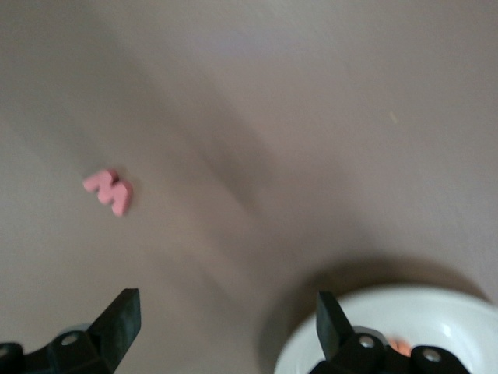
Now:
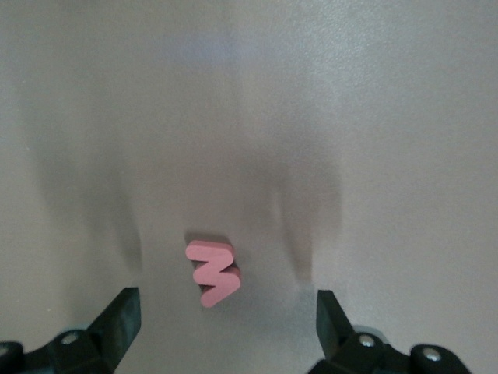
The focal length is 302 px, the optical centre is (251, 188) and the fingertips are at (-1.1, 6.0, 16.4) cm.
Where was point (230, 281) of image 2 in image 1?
[121, 191]
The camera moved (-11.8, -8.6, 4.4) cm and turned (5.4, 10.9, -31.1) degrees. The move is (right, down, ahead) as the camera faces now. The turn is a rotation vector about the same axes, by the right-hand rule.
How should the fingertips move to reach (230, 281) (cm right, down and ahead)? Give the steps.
Same point in image 1: (121, 191)
Lens distortion: small
Without the rotation = (121, 191) rotated by (-5.4, -10.9, 31.1) degrees = (62, 129)
Disparity in x = 62 - 230 = -168 px
Pixels from centre = 62 - 251 = -189 px
Depth = (focal length · move right - pixels from centre · move ahead) / disparity = (302 · (-11.8) - (-189) · 4.4) / (-168) = (-3563.6 - (-831.6)) / (-168) = -2732 / (-168) = 16.3 cm
Right of the camera = (x - centre x) · depth / focal length = (230 - 251) · 16.3 / 302 = -1.1 cm
Down from the camera = (y - centre y) · depth / focal length = (281 - 188) · 16.3 / 302 = 5.0 cm
Offset = (right, down, depth) - fingertips = (-1.1, 5.0, 16.3) - (-1.1, 6.0, 16.4) = (0.0, -1.0, -0.1) cm
If I closed now, would that point be between the fingertips? yes
